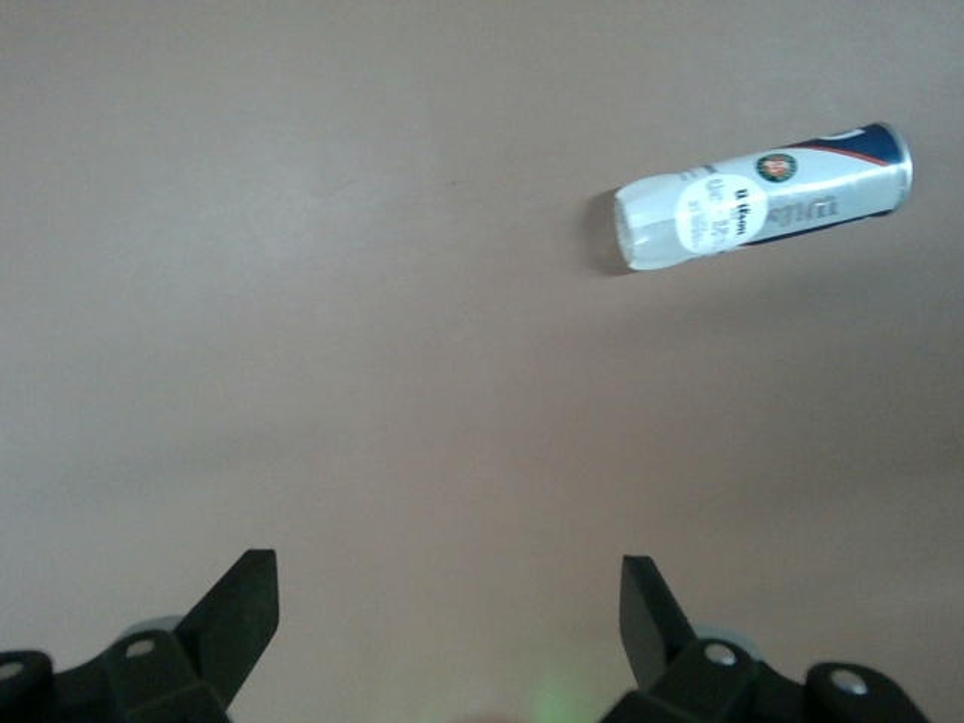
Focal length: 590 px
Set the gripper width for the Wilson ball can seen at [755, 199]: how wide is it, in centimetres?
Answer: 6.9 cm.
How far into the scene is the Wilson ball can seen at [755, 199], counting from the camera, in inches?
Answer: 17.6 in.
